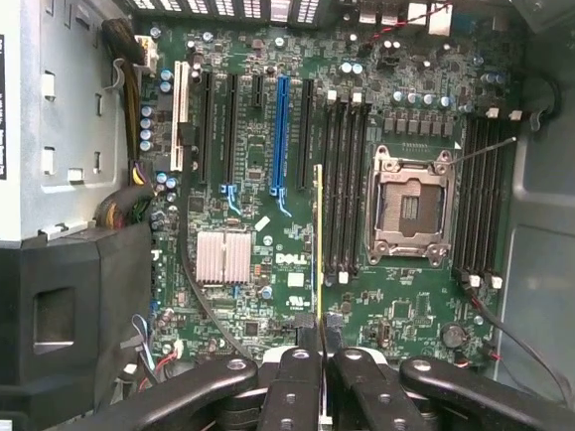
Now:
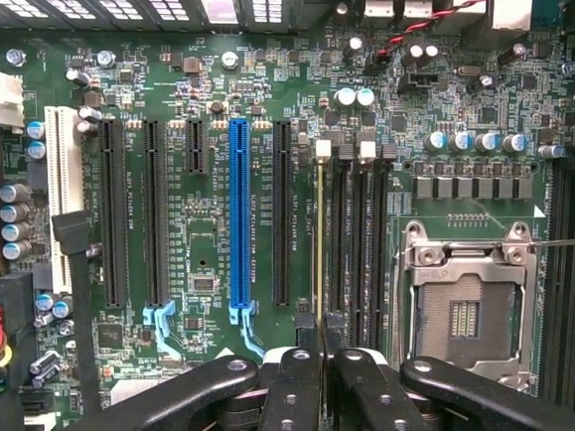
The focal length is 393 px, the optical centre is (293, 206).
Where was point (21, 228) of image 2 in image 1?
[150, 133]
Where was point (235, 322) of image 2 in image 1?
[275, 194]
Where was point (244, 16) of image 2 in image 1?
[291, 17]
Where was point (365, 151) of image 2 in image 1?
[356, 99]
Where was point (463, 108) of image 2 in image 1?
[414, 80]
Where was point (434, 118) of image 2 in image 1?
[397, 85]
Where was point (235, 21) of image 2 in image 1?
[285, 20]
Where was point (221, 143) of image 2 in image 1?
[271, 91]
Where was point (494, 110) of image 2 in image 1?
[433, 82]
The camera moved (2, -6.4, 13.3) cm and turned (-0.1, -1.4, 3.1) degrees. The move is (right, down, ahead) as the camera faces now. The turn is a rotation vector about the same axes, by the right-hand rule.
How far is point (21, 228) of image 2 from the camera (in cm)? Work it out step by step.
Same point in image 1: (150, 133)
Lens distortion: small
With the camera's turn undone = (150, 133) rotated by (0.1, 1.4, -3.1) degrees = (157, 140)
Shift in x = 157 - 21 = 136 px
Pixels from centre = 157 - 293 = -136 px
Depth = (focal length · move right - pixels from centre · move ahead) / shift = (393 · 2 - (-136) · 13.3) / 136 = (786 - (-1808.8)) / 136 = 2594.8 / 136 = 19.1 cm
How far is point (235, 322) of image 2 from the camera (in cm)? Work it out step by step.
Same point in image 1: (275, 194)
Lens distortion: small
With the camera's turn undone = (275, 194) rotated by (0.1, 1.4, -3.1) degrees = (284, 194)
Shift in y = 194 - 322 = -128 px
Pixels from centre = 194 - 206 = -12 px
Depth = (focal length · move down - pixels from centre · move ahead) / shift = (393 · (-6.4) - (-12) · 13.3) / (-128) = (-2515.2 - (-159.6)) / (-128) = -2355.6 / (-128) = 18.4 cm
